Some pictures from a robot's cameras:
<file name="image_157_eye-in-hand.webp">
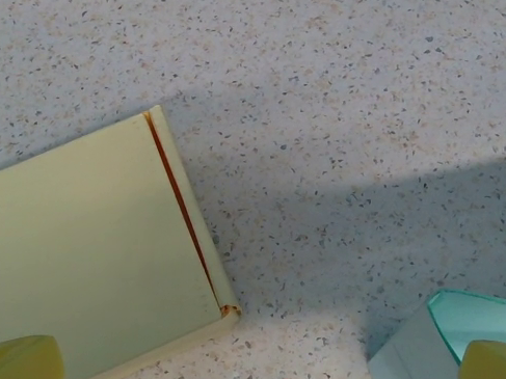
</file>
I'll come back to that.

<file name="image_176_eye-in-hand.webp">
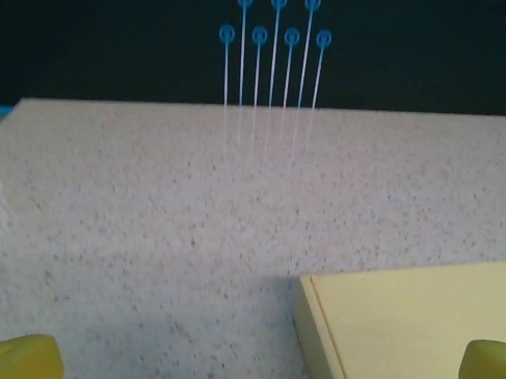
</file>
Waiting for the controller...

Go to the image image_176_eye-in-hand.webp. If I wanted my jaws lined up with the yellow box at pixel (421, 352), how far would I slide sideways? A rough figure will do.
right 8 cm
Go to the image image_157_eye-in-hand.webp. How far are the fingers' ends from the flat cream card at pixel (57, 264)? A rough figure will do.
11 cm
